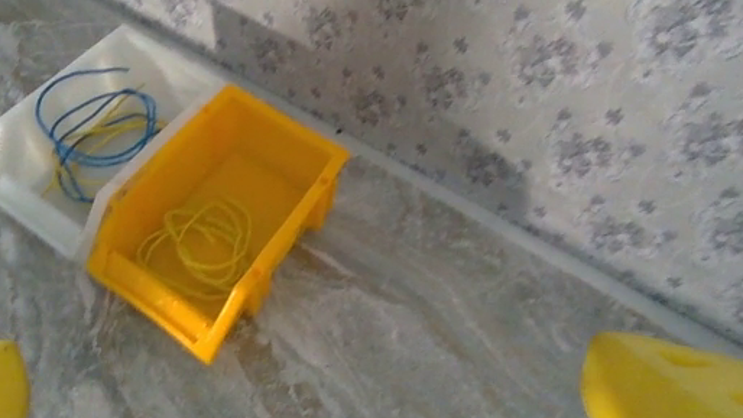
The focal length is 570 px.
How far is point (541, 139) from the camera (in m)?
0.438
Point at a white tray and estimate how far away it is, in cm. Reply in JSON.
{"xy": [177, 81], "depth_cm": 50.0}
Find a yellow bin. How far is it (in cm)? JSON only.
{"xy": [242, 154], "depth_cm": 51.6}
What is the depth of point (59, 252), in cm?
43.1
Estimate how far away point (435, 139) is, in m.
0.505
